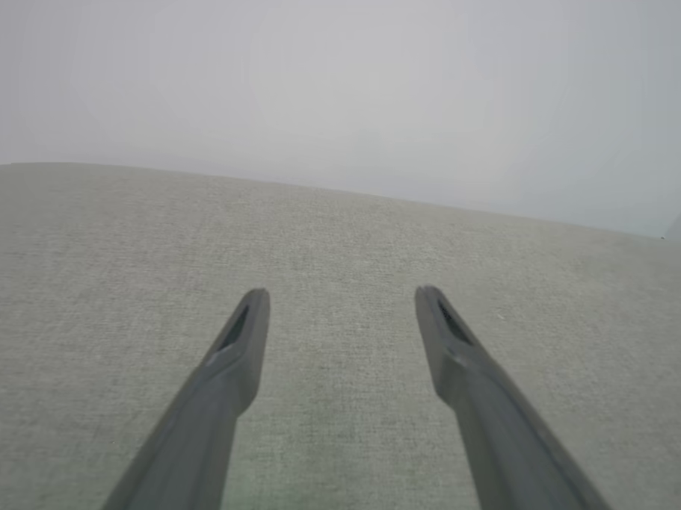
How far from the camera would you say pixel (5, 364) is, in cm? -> The camera sees pixel (5, 364) at a depth of 16.9 cm.
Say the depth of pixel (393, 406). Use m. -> Pixel (393, 406) is at a depth of 0.178 m.
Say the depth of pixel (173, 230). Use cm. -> The distance from the camera to pixel (173, 230) is 26.5 cm.
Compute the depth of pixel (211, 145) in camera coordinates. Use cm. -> From the lens, pixel (211, 145) is about 48.3 cm away.
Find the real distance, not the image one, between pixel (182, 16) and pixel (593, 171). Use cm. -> Pixel (182, 16) and pixel (593, 171) are 61.6 cm apart.
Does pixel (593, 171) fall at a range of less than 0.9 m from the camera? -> Yes.
